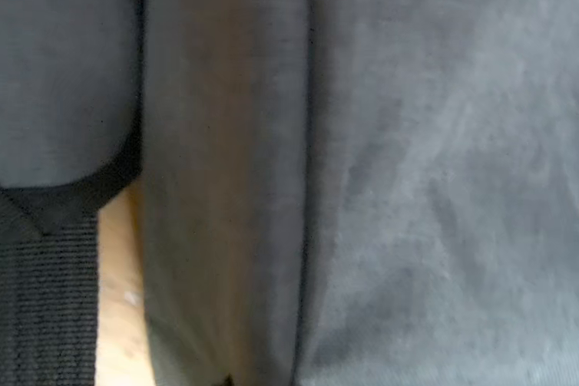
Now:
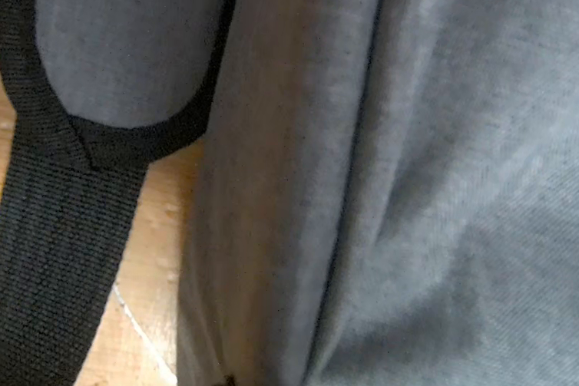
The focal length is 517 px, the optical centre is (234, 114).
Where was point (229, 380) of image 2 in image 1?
on the gripper
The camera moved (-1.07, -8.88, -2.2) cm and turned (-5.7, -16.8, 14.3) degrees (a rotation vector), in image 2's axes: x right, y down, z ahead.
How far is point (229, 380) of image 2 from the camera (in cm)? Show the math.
Same point in image 1: it moves with the camera, so can't triangulate
Depth ~ 9.1 cm
